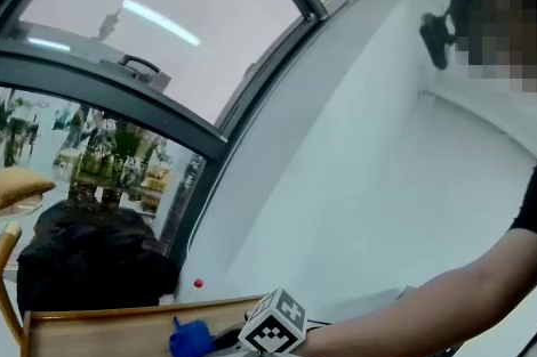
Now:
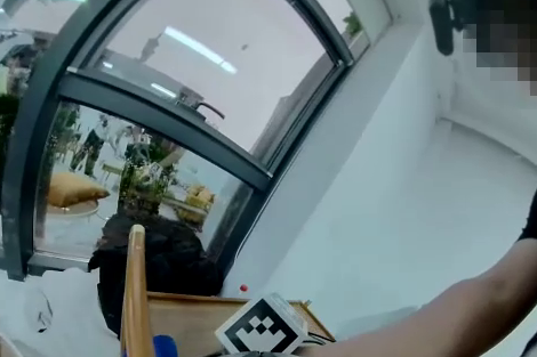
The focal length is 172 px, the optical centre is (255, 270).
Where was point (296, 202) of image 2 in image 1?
[256, 170]
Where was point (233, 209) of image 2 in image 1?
[185, 185]
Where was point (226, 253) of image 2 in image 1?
[179, 240]
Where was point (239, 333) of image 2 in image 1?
moved
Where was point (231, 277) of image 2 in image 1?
[186, 270]
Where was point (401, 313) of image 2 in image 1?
[384, 295]
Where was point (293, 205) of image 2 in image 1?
[252, 175]
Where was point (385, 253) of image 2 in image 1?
[365, 232]
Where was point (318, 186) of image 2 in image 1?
[283, 148]
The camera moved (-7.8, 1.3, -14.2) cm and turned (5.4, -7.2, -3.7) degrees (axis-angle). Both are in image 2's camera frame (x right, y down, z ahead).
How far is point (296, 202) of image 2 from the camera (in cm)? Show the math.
Same point in image 1: (256, 170)
Lens distortion: too large to triangulate
Estimated depth ≈ 65.7 cm
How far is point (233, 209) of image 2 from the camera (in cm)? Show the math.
Same point in image 1: (185, 185)
Lens distortion: too large to triangulate
Estimated depth ≈ 88.9 cm
